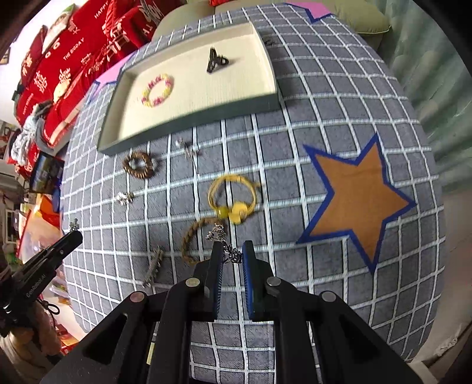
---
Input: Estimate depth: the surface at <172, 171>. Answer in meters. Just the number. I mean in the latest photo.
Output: 0.223
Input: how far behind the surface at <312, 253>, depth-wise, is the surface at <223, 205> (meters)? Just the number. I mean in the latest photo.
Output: 0.032
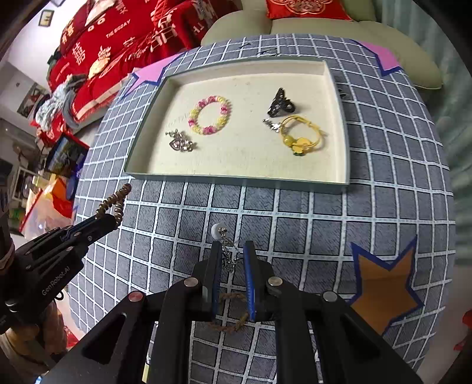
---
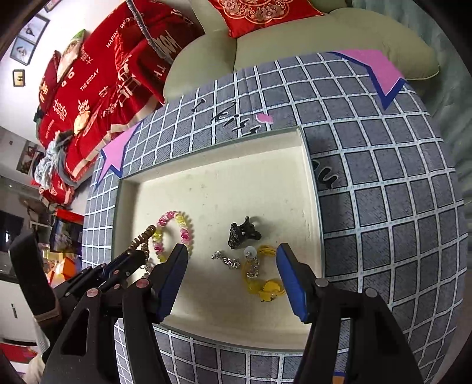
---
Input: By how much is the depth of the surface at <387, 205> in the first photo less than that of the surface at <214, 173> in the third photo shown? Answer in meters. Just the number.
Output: 0.078
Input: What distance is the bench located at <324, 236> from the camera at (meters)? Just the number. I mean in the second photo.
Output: 0.171
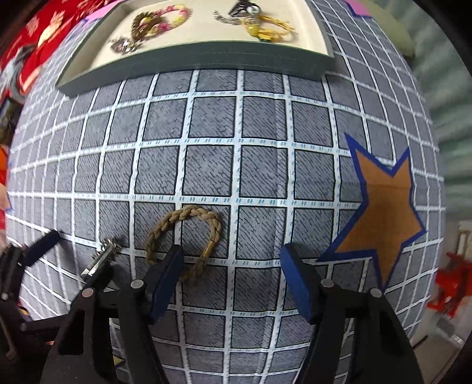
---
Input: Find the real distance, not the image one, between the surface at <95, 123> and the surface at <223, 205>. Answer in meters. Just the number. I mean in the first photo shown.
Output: 0.389
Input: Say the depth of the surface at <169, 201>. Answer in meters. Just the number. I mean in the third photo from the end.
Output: 0.238
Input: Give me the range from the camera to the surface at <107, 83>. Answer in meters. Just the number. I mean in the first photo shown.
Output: 0.343
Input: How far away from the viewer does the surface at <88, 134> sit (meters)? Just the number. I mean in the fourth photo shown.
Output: 0.108
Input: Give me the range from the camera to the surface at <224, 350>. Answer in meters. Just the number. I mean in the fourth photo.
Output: 0.102
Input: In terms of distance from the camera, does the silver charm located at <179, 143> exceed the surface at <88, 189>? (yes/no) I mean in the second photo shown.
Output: no
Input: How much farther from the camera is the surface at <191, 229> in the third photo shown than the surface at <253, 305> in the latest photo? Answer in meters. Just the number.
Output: 0.115
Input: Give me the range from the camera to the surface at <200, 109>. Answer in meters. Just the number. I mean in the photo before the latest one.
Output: 0.275
